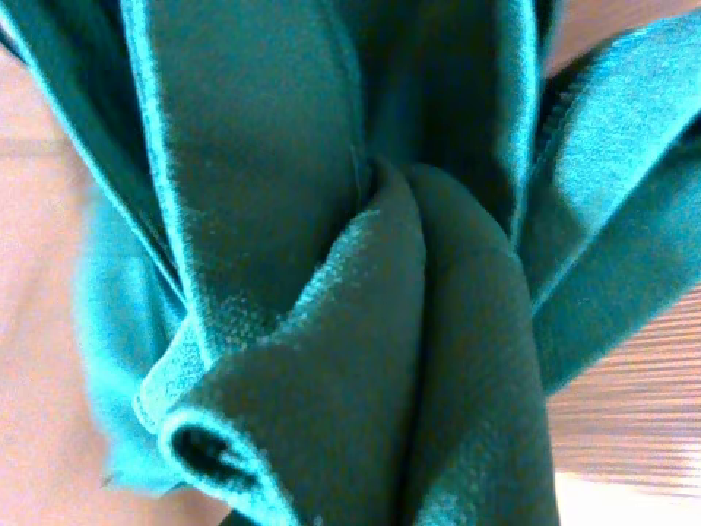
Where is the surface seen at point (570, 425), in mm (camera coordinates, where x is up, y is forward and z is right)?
(-54, 153, 73)

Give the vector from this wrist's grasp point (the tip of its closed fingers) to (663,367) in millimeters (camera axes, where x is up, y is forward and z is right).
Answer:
(4, 38, 88)

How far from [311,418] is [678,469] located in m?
0.14

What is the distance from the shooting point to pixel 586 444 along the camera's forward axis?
0.15m

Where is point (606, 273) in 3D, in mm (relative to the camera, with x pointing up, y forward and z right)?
(-3, 128, 71)

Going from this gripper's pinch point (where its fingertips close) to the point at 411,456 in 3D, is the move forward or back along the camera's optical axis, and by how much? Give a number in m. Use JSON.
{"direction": "back", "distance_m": 0.032}

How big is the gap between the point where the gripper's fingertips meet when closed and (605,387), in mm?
91

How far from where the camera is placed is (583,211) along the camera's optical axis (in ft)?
0.41

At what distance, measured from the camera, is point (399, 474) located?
0.06m

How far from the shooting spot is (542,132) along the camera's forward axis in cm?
13.0

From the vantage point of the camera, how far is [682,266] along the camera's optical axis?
120mm

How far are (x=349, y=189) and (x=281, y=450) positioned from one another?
0.06m

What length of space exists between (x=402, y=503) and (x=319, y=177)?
0.06 m

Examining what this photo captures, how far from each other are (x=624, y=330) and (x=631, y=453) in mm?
44

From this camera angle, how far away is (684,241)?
0.390 ft

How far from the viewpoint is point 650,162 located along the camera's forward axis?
11.7cm

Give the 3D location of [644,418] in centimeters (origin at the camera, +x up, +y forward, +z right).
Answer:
(-4.7, 13.8, 8.9)

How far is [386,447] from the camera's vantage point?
0.06 metres

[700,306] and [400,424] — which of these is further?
[700,306]

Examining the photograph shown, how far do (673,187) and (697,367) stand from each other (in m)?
0.05

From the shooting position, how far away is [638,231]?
0.406 feet

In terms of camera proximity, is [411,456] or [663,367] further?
[663,367]

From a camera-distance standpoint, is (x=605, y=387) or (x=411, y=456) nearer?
(x=411, y=456)

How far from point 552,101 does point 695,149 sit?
38 mm
